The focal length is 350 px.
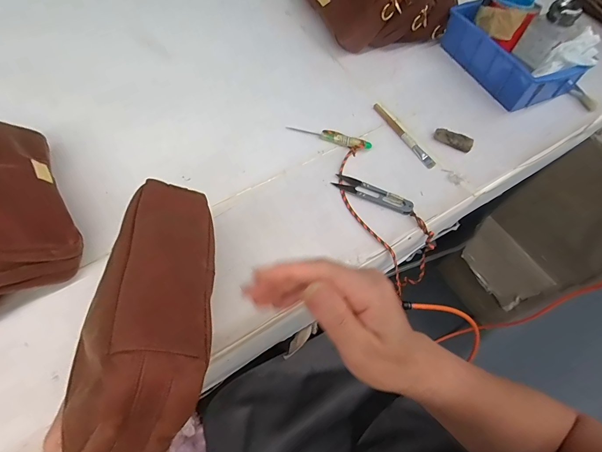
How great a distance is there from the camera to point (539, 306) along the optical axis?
34.74 inches

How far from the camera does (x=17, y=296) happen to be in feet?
1.19

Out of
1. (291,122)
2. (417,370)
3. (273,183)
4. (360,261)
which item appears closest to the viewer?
(417,370)

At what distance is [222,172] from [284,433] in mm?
334

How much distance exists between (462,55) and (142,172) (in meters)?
0.52

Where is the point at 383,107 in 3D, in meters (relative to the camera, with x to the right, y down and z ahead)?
(0.123, -0.175, 0.512)

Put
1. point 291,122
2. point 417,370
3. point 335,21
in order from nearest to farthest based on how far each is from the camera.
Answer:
1. point 417,370
2. point 291,122
3. point 335,21

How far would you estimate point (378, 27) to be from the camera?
543 millimetres

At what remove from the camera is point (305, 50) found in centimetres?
58.5

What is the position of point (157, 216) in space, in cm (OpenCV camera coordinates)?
(-10.4, -0.7, 25.8)

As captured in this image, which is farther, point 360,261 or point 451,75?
point 451,75

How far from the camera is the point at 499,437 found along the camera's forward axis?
275 mm

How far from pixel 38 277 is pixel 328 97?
16.57 inches

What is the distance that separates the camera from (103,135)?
453mm

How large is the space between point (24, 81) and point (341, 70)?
17.80 inches

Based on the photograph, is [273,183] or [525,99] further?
[525,99]

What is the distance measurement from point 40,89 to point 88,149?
131mm

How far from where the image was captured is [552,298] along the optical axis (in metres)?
0.84

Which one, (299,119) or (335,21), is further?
(335,21)

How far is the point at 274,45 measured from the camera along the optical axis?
23.27 inches

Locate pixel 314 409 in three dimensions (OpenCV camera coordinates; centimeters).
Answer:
(1.7, 23.1, 44.1)

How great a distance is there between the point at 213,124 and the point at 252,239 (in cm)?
18.4

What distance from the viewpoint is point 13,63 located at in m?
0.52
